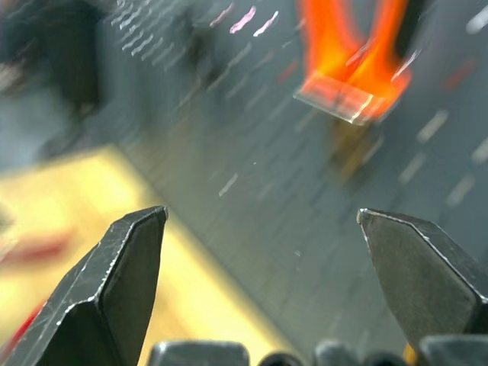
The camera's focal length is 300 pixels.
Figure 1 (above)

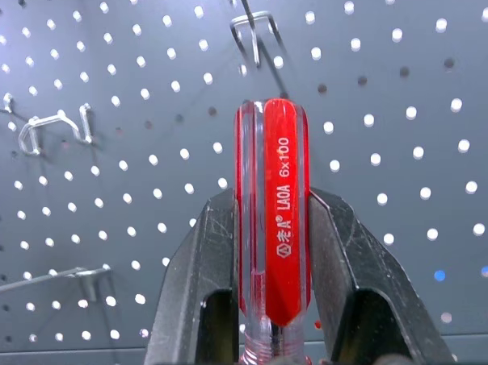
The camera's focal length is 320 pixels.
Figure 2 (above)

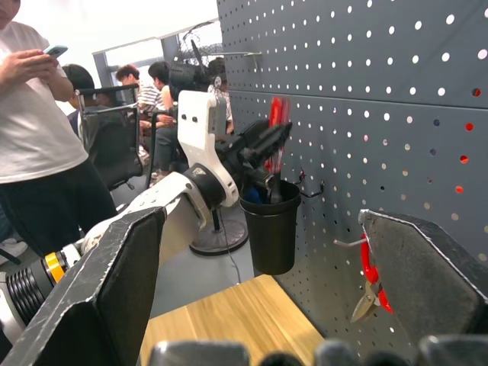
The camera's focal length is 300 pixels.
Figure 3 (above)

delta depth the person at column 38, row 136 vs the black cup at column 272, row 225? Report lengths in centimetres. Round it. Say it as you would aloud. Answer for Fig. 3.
Sixty-one centimetres.
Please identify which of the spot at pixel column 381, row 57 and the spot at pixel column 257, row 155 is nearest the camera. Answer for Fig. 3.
The spot at pixel column 381, row 57.
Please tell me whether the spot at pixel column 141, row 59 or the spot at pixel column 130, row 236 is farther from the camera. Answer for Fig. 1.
The spot at pixel column 141, row 59.
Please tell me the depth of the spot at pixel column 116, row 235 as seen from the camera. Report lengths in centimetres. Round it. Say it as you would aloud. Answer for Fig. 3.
Seven centimetres.
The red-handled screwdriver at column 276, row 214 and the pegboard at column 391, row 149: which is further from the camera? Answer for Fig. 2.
The pegboard.
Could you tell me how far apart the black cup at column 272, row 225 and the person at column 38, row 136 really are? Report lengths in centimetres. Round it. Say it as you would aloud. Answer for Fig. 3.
Ninety-six centimetres.
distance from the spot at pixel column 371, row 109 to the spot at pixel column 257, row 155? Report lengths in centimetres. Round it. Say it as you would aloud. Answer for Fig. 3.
Thirteen centimetres.
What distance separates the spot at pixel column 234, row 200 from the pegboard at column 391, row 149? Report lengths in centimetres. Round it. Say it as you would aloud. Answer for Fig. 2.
Thirteen centimetres.
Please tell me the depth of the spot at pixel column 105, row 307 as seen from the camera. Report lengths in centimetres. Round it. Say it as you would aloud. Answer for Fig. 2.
Twenty-three centimetres.
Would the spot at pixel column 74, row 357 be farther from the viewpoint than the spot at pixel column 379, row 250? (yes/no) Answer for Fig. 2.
Yes.
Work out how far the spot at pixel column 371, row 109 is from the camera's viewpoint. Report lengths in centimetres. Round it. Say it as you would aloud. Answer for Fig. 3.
Twenty-nine centimetres.
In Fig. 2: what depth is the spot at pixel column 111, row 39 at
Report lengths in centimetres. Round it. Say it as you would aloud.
Twenty-three centimetres.
